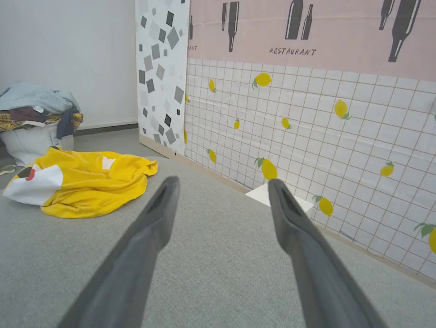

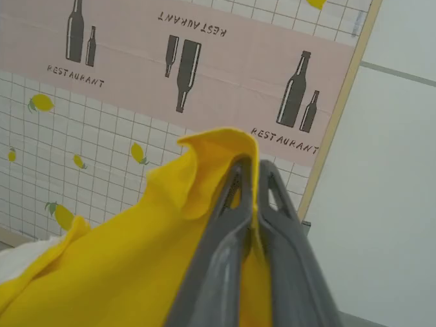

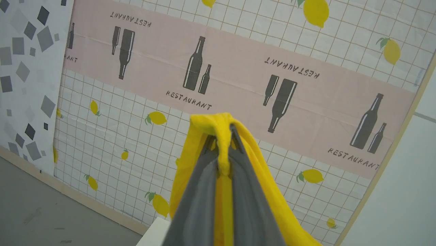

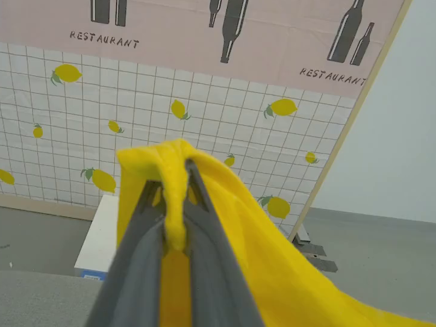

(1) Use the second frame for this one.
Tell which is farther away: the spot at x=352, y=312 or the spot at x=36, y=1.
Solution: spot at x=352, y=312
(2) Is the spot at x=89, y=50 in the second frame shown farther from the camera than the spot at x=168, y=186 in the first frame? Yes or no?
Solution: yes
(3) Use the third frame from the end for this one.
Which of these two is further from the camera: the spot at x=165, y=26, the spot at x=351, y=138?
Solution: spot at x=351, y=138
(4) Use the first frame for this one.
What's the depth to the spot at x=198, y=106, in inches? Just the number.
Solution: 45.4
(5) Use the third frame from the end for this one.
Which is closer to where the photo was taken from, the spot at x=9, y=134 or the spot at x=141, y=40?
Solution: spot at x=141, y=40
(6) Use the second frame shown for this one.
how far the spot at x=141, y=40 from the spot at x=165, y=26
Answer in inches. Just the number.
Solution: 3.0
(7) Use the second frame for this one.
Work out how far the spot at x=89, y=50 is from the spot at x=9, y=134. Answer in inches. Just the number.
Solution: 15.4
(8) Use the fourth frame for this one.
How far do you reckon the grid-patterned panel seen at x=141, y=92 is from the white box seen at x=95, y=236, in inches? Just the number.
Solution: 17.3
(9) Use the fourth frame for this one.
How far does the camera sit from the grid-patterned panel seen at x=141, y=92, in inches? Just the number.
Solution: 30.1
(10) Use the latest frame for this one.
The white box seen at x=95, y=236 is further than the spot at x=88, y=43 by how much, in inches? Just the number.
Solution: 5.8
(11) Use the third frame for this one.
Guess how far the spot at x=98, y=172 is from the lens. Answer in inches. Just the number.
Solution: 27.9
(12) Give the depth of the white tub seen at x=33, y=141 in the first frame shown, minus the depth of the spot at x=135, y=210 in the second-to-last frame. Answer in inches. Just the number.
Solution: 17.1
